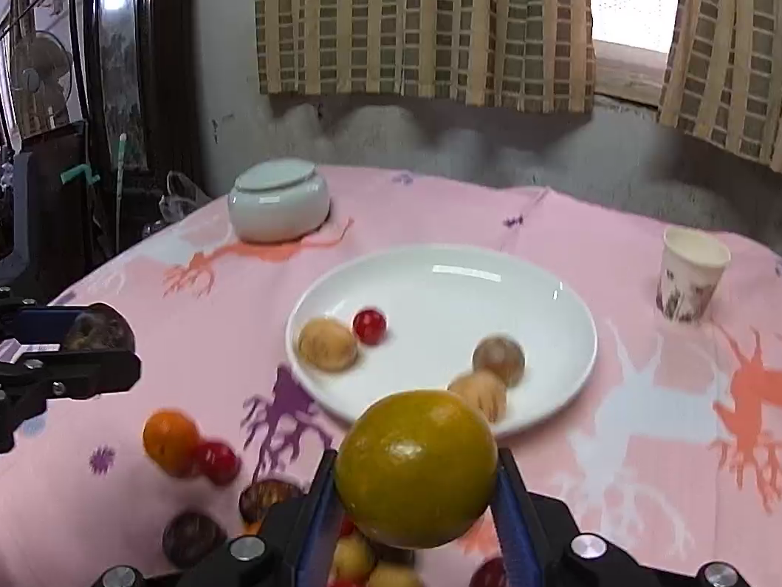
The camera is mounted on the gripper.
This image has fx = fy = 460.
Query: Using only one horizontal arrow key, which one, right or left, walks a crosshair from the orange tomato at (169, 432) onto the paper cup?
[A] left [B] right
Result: B
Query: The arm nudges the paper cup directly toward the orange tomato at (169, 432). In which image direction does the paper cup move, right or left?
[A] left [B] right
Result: A
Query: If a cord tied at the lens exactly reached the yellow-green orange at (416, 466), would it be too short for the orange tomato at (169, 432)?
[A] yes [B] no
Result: A
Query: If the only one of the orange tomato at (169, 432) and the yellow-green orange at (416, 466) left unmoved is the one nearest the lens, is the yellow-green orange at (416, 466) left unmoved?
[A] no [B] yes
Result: B
